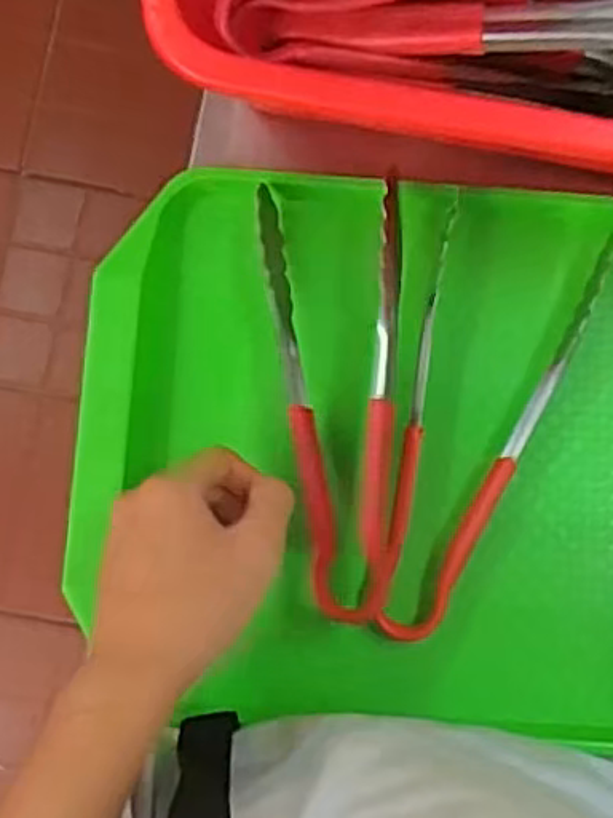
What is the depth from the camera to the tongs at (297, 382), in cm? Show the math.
Edge pixels: (263, 183), (365, 621)
Actual size parallel to the image plane ≈ 23.6 cm
Apparent size = √((365 - 263)² + (621 - 183)²) = 450 px
Focal length ≈ 940 px
Depth = focal length · actual size / apparent size = 940 · 23.6 / 450 = 49.3 cm
